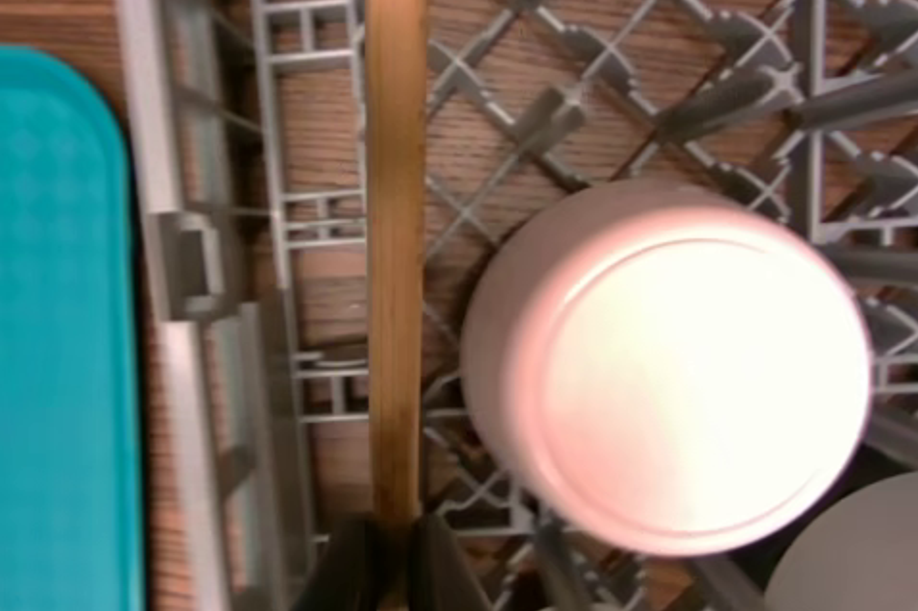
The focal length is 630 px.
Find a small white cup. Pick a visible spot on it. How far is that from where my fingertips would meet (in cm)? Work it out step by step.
Where the fingertips would meet: at (388, 549), depth ≈ 9.5 cm
Small white cup: at (667, 341), depth ≈ 16.4 cm
Forward = object depth - fingertip depth = 16.4 - 9.5 = 6.9 cm
Right of the fingertips ≈ 7.3 cm
Down from the fingertips ≈ -2.9 cm
Distance = √(forward² + right² + down²) = √(6.9² + 7.3² + (-2.9)²) = 10.5 cm
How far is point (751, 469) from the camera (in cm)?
16.9
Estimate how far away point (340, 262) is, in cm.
26.1
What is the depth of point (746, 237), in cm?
15.8
